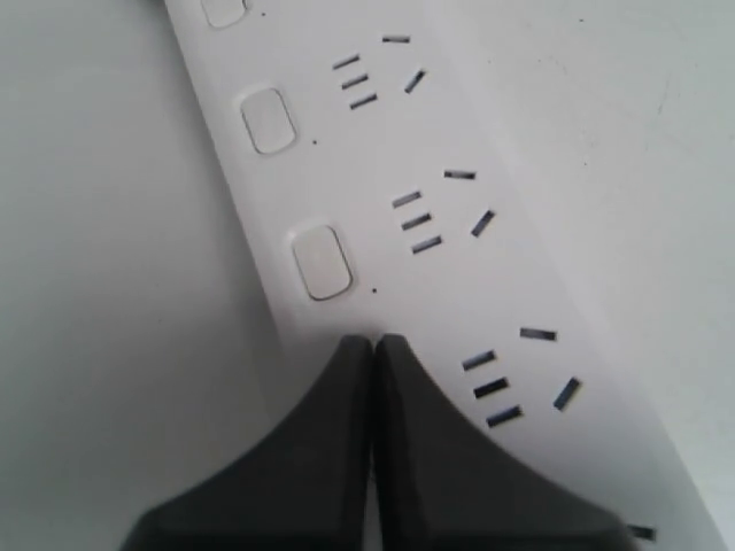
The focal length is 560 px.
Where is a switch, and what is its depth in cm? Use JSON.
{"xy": [322, 262], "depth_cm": 12.7}
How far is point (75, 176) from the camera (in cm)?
15.3
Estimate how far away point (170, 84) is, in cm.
15.5
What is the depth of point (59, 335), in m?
0.146
